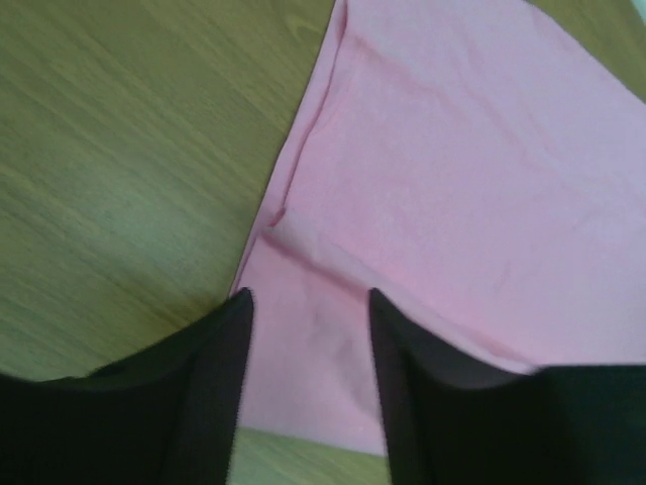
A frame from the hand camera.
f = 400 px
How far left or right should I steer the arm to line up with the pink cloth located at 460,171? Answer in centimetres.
10.0 centimetres to the right

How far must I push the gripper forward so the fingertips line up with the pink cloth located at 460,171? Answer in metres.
0.133 metres

